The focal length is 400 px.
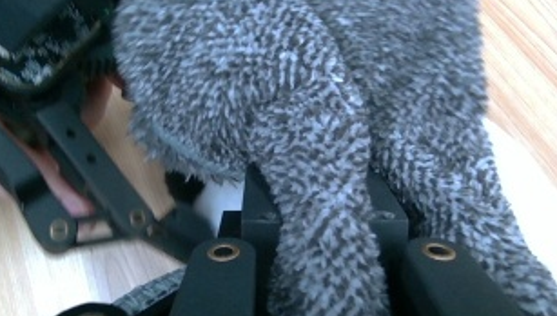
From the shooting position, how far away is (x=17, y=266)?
217 mm

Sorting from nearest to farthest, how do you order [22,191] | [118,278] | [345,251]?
[345,251], [22,191], [118,278]

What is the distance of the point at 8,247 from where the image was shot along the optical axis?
0.725 ft

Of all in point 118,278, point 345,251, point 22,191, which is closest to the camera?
point 345,251

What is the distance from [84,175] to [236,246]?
69 mm

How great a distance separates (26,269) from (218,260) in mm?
201

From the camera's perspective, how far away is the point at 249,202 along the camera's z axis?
8.3 centimetres

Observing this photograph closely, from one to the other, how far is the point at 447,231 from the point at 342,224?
2.6 centimetres

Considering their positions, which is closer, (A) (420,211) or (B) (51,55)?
(A) (420,211)

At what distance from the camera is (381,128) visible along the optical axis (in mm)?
93

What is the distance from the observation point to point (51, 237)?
0.110m

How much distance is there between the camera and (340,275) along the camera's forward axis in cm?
6.8

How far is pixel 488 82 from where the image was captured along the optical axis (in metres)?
0.226

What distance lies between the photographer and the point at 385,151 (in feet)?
0.302

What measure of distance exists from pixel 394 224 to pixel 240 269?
0.105 ft

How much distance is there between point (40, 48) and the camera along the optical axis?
118 millimetres

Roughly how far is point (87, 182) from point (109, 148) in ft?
0.411

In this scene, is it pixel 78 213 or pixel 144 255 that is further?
pixel 144 255

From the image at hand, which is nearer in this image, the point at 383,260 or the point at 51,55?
the point at 383,260

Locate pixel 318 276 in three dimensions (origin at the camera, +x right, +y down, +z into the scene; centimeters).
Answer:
(0.7, 2.1, 6.9)

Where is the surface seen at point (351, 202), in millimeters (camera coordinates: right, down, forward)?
(14, 9, 76)

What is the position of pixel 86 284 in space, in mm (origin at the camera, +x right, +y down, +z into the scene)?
(-104, 69, 210)

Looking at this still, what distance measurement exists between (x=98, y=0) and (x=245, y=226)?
0.108 metres
